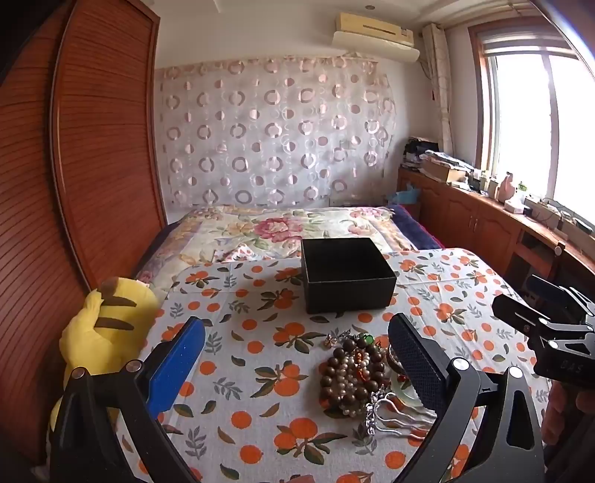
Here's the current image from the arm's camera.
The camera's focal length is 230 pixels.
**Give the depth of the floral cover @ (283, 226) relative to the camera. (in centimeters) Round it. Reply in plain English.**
The camera sees the floral cover @ (283, 226) at a depth of 127 cm.

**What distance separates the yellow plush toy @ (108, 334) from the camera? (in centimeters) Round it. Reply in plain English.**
The yellow plush toy @ (108, 334) sits 33 cm from the camera.

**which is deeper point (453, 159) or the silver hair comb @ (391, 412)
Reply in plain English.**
Of point (453, 159) and the silver hair comb @ (391, 412), the one sitting further away is point (453, 159).

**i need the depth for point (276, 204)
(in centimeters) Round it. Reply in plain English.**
Point (276, 204) lies at roughly 222 cm from the camera.

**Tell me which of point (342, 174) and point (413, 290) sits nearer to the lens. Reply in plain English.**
In this photo, of point (342, 174) and point (413, 290), the one closer to the camera is point (413, 290).

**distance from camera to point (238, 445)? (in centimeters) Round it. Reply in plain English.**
The z-distance from the camera to point (238, 445) is 15 cm.

